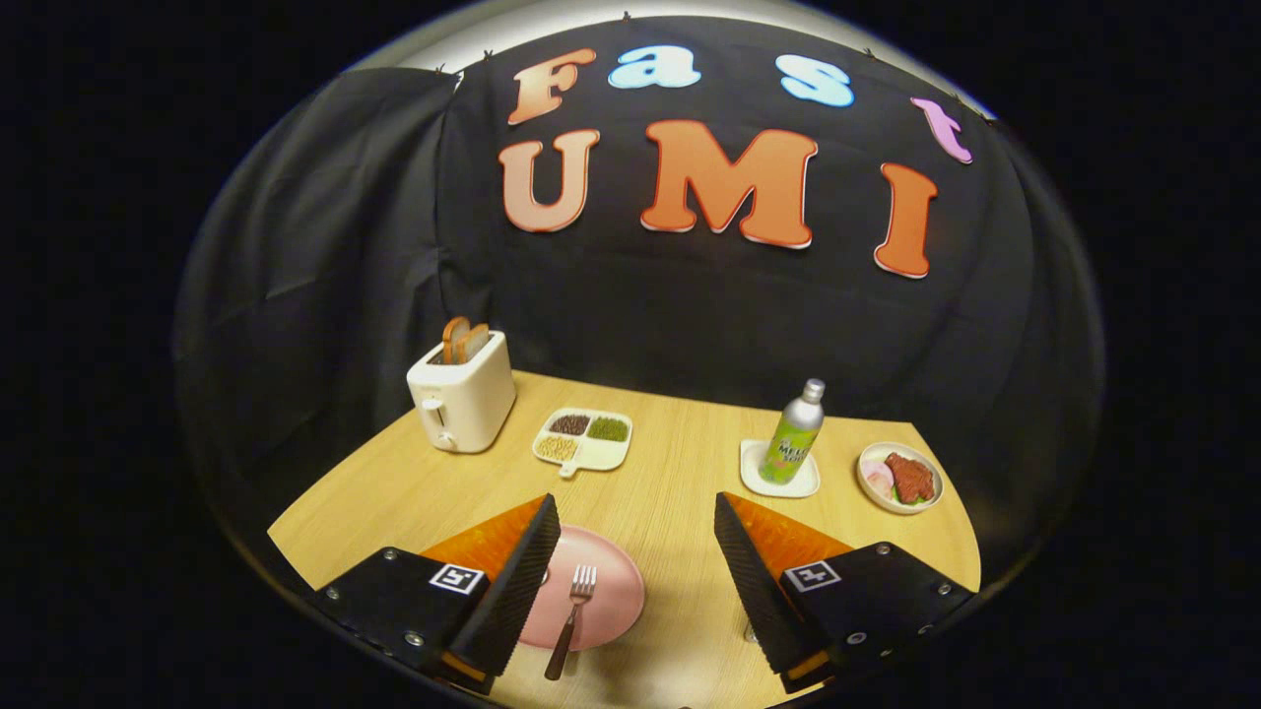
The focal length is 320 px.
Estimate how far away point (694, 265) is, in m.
0.634
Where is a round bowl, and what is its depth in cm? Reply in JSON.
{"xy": [899, 478], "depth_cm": 39.6}
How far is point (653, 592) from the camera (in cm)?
28.4
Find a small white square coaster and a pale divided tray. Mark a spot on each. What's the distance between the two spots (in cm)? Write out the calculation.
Small white square coaster: pixel (786, 490), depth ≈ 43.3 cm
Pale divided tray: pixel (583, 441), depth ≈ 53.3 cm
Difference in the image plane ≈ 33.4 cm
Depth difference = 53.3 - 43.3 = 10.0 cm
Distance = sqrt(difference in the image plane^2 + depth difference^2) = sqrt(33.4^2 + 10.0^2) = 34.9 cm
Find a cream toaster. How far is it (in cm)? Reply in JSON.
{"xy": [463, 399], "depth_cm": 43.6}
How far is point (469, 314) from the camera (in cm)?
87.0
